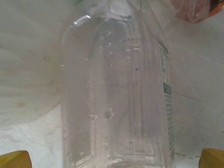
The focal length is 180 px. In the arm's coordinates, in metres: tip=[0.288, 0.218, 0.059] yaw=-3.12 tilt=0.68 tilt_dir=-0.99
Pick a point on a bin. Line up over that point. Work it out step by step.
Bin: pixel (8, 73)
Spot straight below the gripper: (138, 144)
Error right in the image ≈ -0.053 m
Error up in the image ≈ 0.047 m
Image right, in the arm's axes = (cos(yaw), sin(yaw)) = (cos(-3.12), sin(-3.12)) = (-1.000, -0.022)
Image up, in the arm's axes = (-sin(yaw), cos(yaw)) = (0.022, -1.000)
Move = error right * image right + error up * image up = -0.053 * (-1.000, -0.022) + 0.047 * (0.022, -1.000) = (0.054, -0.046) m
New position = tip + move = (0.288, 0.218) + (0.054, -0.046) = (0.342, 0.172) m
Distance to move = sqrt(0.054^2 + (-0.046)^2) = 0.071 m
Lined up before moving (within 0.02 m)? 0.071 >= 0.02, so no
